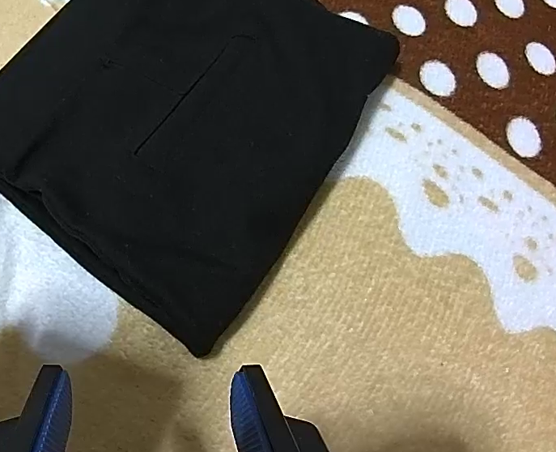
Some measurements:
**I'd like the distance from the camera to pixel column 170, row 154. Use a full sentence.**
Along the camera's viewing axis, pixel column 170, row 154 is 233 millimeters out.

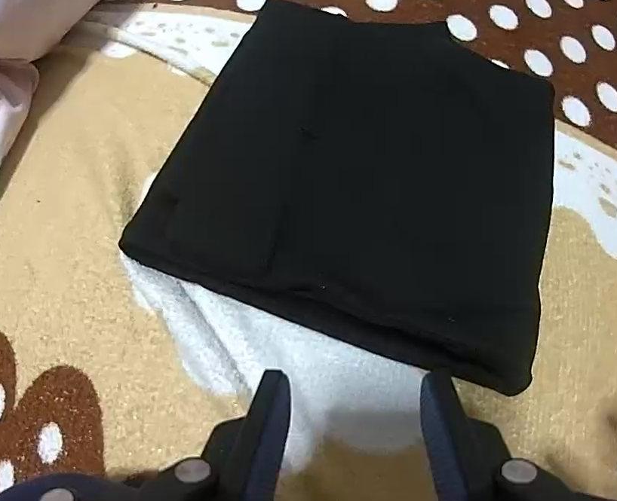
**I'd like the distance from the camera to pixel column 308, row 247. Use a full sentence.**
Along the camera's viewing axis, pixel column 308, row 247 is 216 millimeters out.

